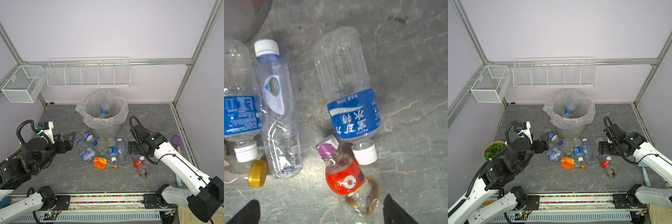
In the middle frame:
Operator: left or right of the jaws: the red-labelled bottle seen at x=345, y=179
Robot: right
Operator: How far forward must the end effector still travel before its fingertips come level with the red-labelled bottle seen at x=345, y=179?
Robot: 7.8 cm
